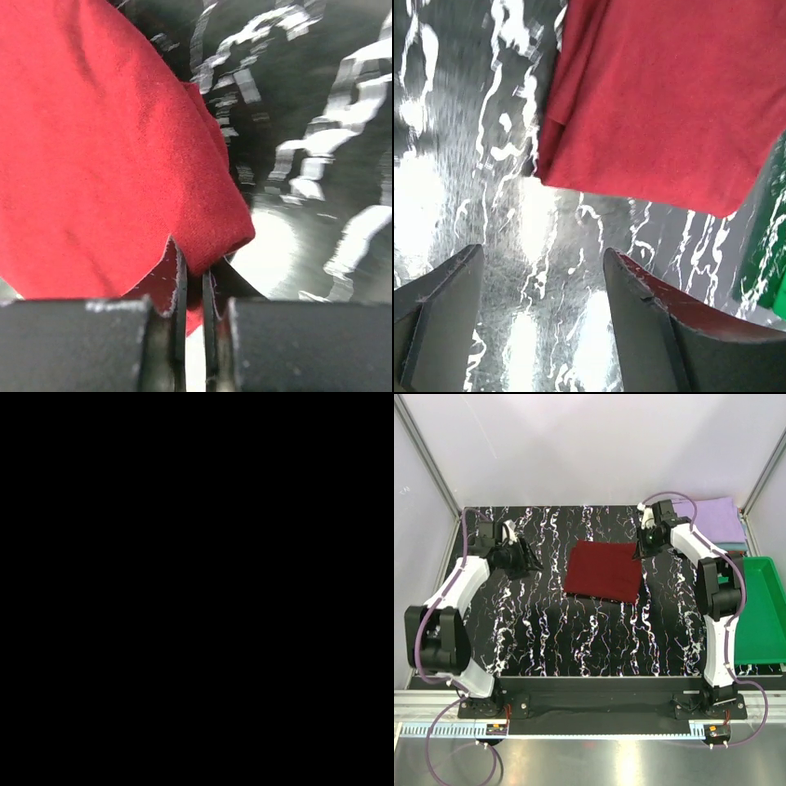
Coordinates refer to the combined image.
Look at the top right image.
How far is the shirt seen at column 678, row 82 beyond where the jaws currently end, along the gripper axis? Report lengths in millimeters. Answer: 188 millimeters
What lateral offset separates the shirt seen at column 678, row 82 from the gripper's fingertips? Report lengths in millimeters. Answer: Right by 107 millimeters
